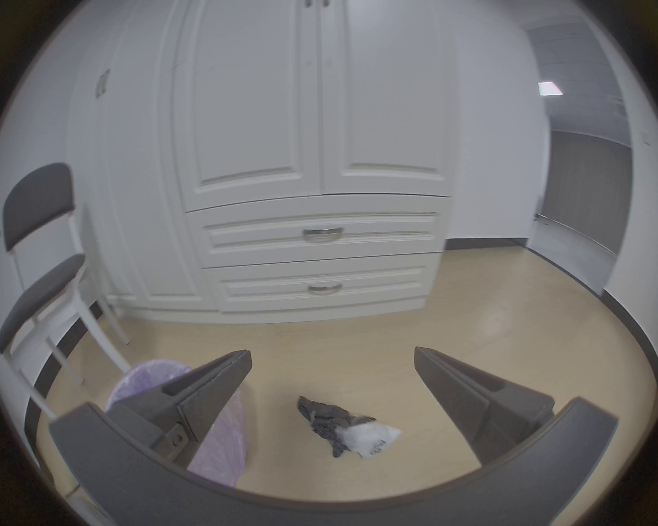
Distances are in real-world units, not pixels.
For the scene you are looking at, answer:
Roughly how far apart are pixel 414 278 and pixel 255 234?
1.739 feet

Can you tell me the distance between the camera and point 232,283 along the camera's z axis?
1.760 ft

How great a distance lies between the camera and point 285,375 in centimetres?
45.8

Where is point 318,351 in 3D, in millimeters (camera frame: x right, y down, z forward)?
(-32, 285, 534)

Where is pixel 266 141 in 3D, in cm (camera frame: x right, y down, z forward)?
(-15.0, -29.1, 36.2)

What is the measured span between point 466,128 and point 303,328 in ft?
4.786

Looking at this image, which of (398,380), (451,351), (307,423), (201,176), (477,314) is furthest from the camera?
(477,314)

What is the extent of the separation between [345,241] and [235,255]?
0.328 meters

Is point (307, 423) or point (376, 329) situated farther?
point (376, 329)

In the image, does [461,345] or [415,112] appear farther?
[461,345]

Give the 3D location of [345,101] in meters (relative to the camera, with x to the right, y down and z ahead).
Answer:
(0.040, -0.384, 0.328)

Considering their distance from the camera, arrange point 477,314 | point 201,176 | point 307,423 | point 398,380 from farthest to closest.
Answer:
point 477,314 → point 398,380 → point 201,176 → point 307,423

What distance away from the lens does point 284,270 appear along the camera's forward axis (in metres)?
0.530

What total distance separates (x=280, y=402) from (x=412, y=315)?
55.9 centimetres

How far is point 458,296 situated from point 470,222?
0.725 meters

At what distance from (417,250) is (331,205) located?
307mm

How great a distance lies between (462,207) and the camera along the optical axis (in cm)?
103.0

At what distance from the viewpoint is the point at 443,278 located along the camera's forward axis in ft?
2.876

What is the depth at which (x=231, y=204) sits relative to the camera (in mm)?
422

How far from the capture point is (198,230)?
1.456ft

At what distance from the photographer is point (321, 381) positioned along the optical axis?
1.451 ft

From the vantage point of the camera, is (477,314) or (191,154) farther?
(477,314)

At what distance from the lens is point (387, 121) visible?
0.354 meters
